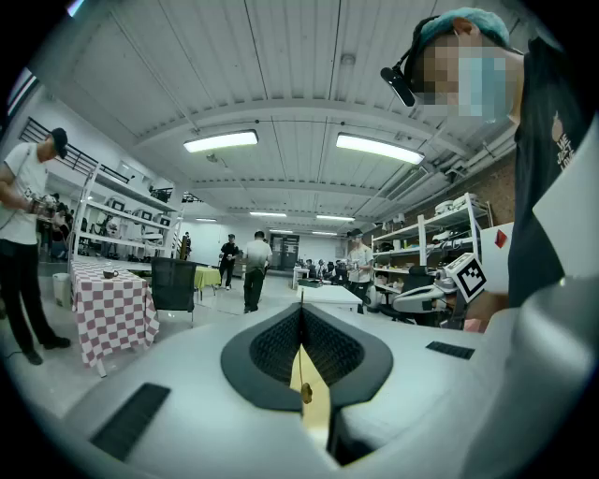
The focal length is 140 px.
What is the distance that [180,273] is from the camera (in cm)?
126.4

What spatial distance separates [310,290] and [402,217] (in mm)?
2919

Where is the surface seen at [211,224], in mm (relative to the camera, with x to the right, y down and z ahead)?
(-3711, -516, 5341)

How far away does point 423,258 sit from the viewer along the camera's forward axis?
6.837ft

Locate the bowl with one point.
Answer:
(109,274)

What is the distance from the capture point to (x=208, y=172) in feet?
10.107

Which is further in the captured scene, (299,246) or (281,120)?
(299,246)

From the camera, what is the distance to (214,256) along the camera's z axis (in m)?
5.253

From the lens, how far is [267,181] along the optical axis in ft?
11.261

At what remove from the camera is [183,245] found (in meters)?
5.049

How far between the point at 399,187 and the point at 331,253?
3.456 metres

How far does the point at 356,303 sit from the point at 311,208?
4215 mm

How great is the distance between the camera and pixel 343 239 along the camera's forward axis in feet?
18.277

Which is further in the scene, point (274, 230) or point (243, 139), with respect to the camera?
point (274, 230)

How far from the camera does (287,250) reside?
5766 mm

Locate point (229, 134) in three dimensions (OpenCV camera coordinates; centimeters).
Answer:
(-93.6, -136.1, 150.6)

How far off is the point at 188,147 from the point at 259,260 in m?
2.285

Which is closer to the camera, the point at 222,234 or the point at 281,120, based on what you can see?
the point at 281,120
